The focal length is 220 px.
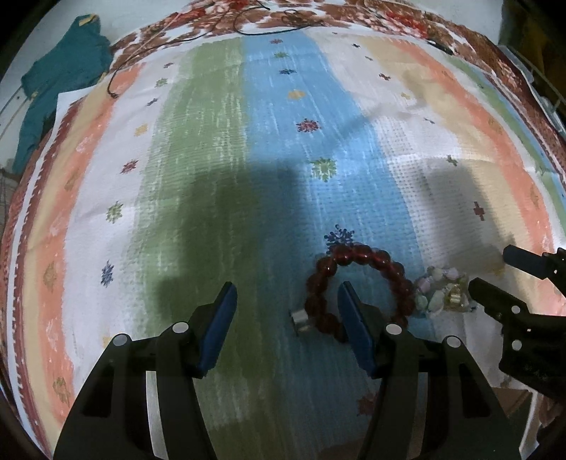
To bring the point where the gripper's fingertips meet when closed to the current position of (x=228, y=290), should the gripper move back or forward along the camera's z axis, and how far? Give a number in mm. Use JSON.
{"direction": "back", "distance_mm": 28}

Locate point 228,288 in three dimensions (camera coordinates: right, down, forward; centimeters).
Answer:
(-2.9, 2.7, 10.4)

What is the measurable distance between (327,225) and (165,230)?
12.1cm

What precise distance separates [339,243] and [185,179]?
134 mm

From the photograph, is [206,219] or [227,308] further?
[206,219]

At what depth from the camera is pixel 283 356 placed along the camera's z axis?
0.118m

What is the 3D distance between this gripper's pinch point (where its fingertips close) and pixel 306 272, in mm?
17

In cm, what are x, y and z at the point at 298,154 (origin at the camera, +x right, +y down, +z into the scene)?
(0.9, -6.5, 17.1)

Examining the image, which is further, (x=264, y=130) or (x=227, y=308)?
(x=264, y=130)

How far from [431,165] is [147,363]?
242 mm

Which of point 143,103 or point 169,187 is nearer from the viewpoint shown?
point 169,187

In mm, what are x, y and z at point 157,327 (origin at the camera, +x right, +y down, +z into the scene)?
(-89, 64, 121)

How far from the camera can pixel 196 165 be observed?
0.563 ft

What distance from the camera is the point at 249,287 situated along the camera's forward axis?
0.439ft

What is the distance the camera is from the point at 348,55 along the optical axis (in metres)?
0.250

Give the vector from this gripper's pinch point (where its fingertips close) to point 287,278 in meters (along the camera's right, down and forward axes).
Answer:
(0.001, -0.006, 0.006)

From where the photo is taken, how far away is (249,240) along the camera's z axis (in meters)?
0.145

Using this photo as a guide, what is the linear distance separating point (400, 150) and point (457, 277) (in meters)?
0.120

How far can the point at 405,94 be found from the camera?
8.24 inches

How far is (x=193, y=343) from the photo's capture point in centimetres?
6.8

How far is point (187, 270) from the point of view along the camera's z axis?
13.6cm

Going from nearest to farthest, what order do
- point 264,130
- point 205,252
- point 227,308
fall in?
point 227,308, point 205,252, point 264,130

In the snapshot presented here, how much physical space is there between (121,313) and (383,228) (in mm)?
208

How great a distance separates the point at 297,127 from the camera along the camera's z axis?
0.605ft

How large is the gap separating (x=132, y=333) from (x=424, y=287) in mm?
214

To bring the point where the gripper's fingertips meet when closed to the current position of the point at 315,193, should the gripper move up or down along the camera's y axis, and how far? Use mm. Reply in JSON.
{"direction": "up", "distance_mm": 64}

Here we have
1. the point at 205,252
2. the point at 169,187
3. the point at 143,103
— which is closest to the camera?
the point at 205,252
